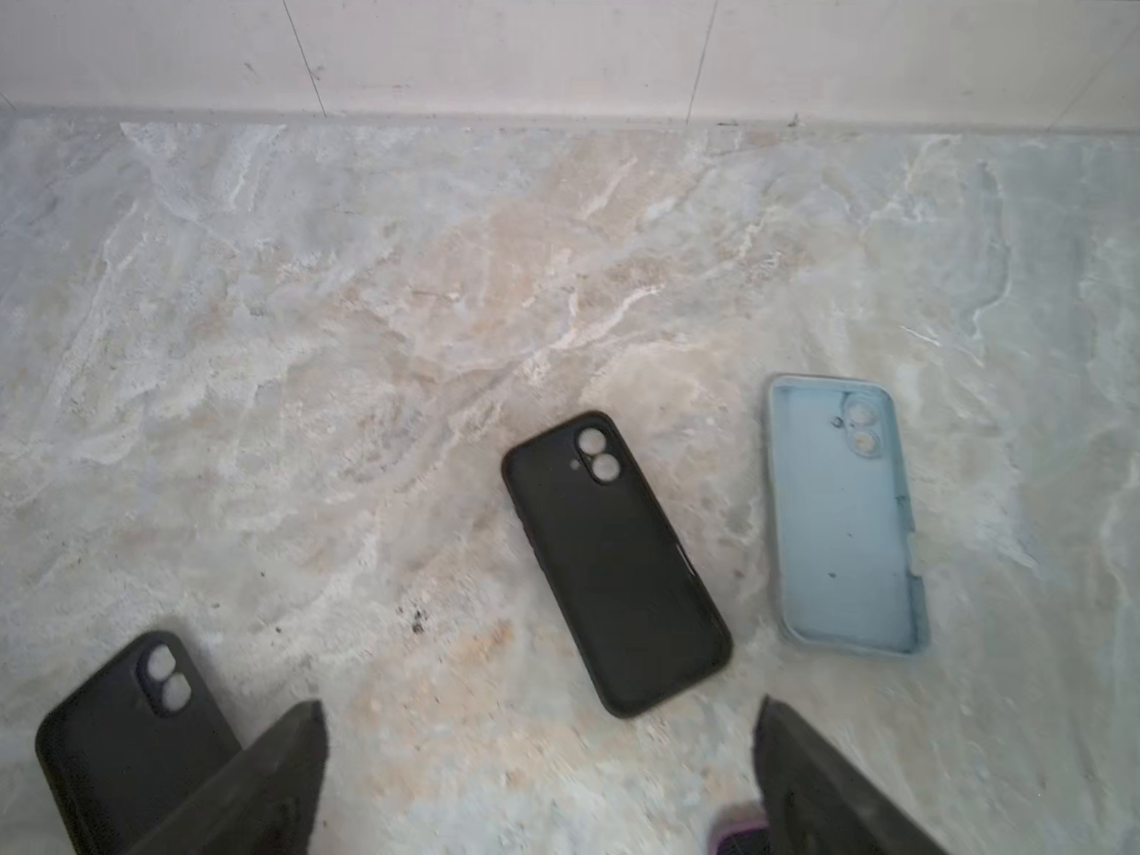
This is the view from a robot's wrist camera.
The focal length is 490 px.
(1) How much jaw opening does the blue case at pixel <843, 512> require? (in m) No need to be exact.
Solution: 0.08 m.
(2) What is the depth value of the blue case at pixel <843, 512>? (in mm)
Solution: 278 mm.
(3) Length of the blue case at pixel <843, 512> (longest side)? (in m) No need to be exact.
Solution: 0.15 m.
